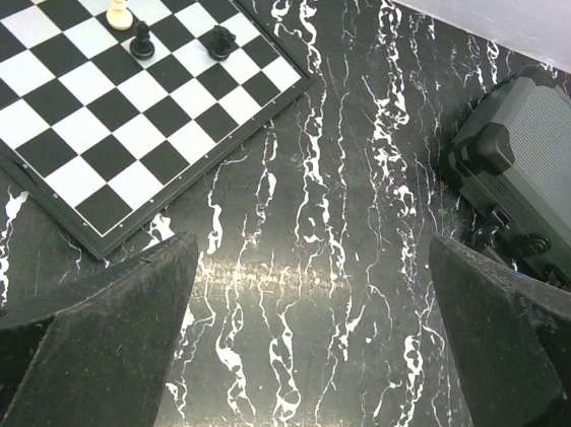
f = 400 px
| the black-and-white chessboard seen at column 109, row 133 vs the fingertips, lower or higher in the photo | higher |
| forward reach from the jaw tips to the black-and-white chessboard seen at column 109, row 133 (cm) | 20.6 |
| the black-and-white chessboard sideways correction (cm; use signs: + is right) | -19.9 |
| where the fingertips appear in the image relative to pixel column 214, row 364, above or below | above |
